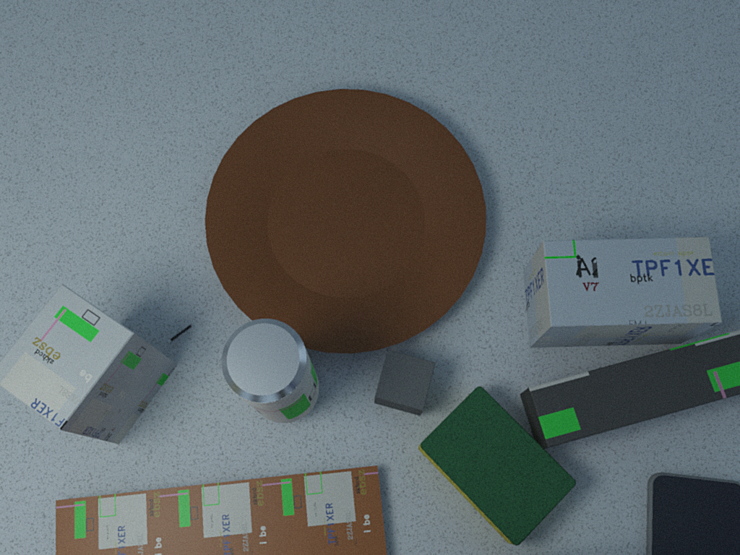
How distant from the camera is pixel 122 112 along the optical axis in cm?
68.7

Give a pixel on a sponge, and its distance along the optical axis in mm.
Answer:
(497, 466), 575 mm

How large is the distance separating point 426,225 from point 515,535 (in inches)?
9.80

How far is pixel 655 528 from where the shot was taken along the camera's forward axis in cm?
58.4

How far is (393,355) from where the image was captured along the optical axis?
59.1 cm

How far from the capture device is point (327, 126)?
0.671 metres

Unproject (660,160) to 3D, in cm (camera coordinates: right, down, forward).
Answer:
(24.5, -9.9, 67.4)

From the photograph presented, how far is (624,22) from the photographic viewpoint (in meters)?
0.711

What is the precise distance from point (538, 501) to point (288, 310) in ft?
0.770

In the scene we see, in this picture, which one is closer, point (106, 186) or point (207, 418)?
point (207, 418)

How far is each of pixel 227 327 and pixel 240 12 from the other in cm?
28.8

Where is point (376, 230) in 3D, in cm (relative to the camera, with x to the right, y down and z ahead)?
(0.6, -3.8, 65.2)

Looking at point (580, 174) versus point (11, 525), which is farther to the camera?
point (580, 174)

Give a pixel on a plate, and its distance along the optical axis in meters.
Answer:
(346, 220), 0.655 meters

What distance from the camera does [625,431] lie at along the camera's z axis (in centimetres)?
61.2

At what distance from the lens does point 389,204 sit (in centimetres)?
65.9

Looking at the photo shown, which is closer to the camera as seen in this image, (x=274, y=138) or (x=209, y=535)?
(x=209, y=535)

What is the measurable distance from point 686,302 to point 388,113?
28.1 cm

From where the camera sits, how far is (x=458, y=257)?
634 mm
